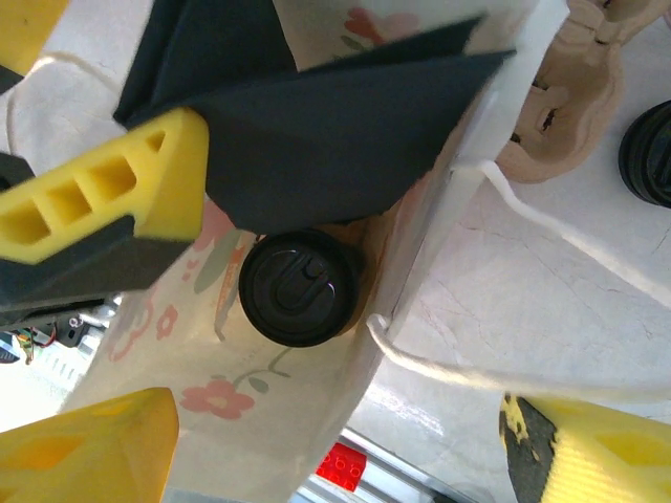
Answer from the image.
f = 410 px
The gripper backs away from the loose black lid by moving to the left.
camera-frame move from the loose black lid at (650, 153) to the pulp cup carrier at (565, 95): 7.1 cm to the left, 4.6 cm up and 0.3 cm back
